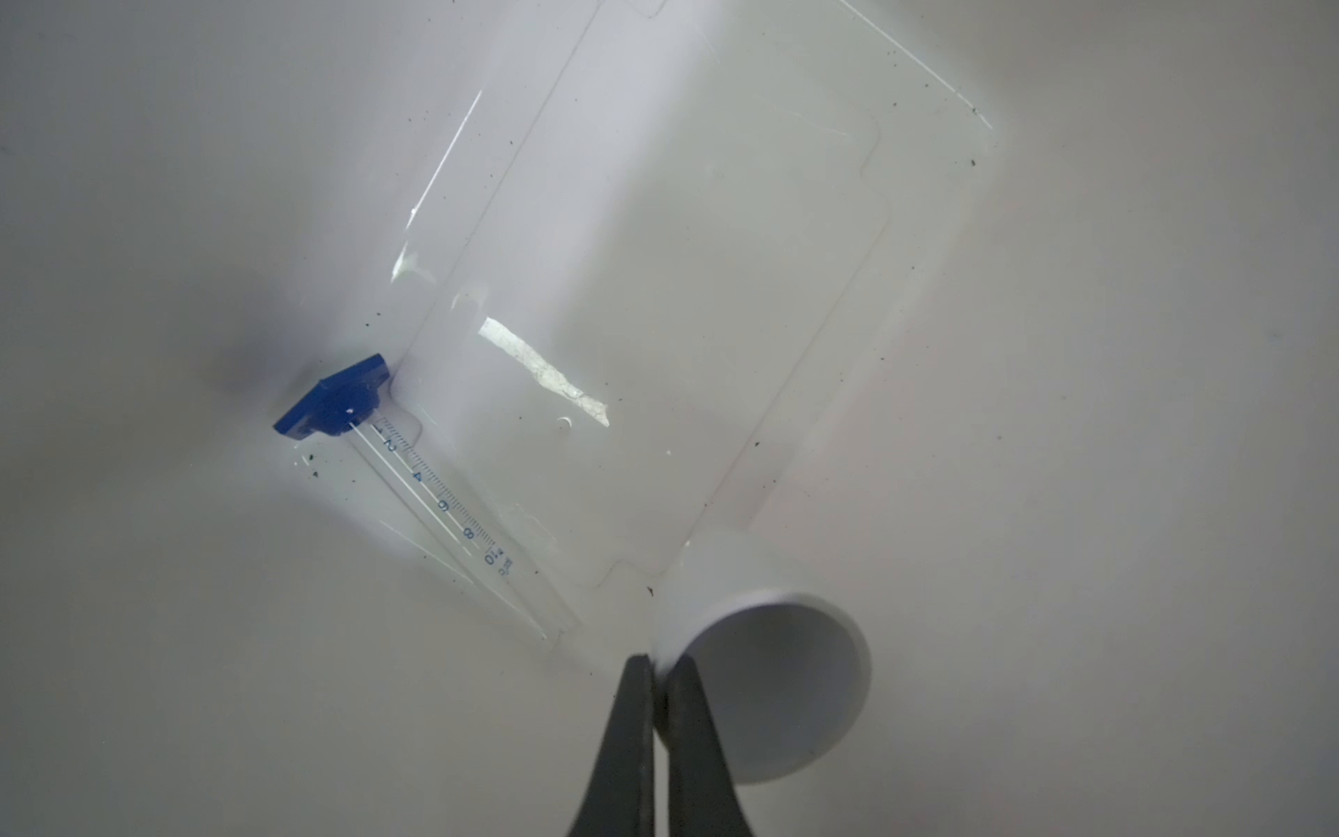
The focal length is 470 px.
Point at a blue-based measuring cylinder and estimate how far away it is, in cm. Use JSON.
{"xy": [495, 570], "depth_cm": 20.4}
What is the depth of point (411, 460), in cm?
19.7
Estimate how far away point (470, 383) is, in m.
0.194
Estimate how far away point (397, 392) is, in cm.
19.3
